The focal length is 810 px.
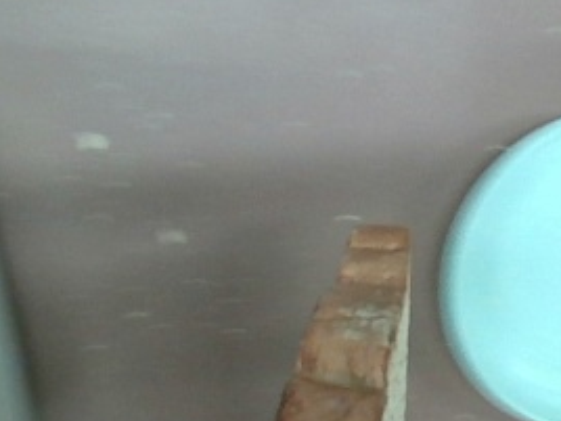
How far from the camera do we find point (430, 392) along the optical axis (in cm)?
49.7

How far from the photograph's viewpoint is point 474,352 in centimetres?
47.3

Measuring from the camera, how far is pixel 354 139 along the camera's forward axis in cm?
46.7

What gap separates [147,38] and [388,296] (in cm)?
32.4

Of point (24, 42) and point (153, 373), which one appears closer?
point (24, 42)

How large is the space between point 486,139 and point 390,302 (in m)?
0.327

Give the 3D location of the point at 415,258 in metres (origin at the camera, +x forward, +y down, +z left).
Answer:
(0.479, 0.029, -0.081)

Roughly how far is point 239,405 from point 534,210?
0.701 feet

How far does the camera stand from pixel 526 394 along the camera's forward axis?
0.479 metres

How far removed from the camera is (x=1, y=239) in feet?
1.547

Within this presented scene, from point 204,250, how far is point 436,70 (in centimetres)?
16.6

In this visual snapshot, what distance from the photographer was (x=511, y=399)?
0.475 metres

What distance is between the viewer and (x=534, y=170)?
0.462 metres

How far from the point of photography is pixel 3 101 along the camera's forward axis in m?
0.460

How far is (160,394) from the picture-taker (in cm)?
49.3

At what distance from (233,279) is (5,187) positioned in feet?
0.437

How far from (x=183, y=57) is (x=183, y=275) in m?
0.121

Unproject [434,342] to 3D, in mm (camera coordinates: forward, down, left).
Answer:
(491, 81, -95)

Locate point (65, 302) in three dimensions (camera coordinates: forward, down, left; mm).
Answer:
(480, 54, 123)
